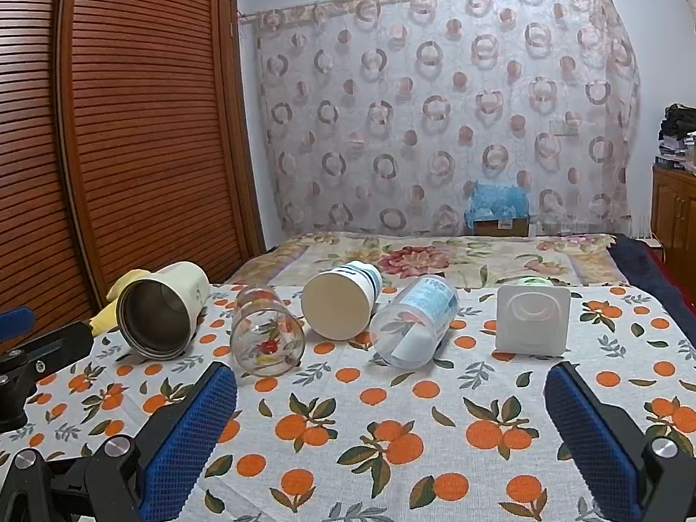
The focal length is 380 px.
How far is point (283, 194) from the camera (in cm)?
243.5
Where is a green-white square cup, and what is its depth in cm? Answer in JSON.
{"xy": [533, 319], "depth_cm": 30.4}
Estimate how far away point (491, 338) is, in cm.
34.6
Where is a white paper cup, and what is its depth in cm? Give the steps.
Location: (340, 302)
Edge pixels: (332, 268), (357, 335)
Size in the image = sqrt((357 - 332)**2 + (335 - 268)**2) = 72 px
Real size ~ 6.9 cm
Depth = focal length * real size / size in the image = 380 * 6.9 / 72 = 36.4 cm
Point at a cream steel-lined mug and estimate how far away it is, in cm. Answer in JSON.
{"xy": [162, 314], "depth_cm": 40.1}
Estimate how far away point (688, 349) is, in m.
0.263
